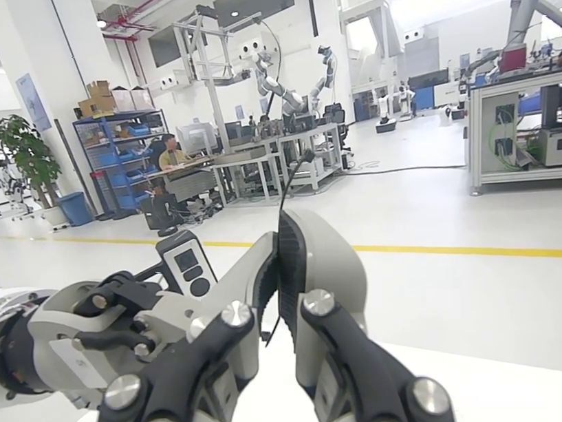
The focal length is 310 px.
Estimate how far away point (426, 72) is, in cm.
606.2
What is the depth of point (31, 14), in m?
3.63
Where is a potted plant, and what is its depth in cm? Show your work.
Pixel: (31, 155)
Edge pixels: (18, 169), (49, 148)
Size in the image = sqrt((49 - 18)**2 + (169 - 148)**2) = 37 px
Actual size ~ 49.4 cm
Depth = focal length * actual size / size in the image = 310 * 49.4 / 37 = 413.9 cm
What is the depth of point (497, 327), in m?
1.37
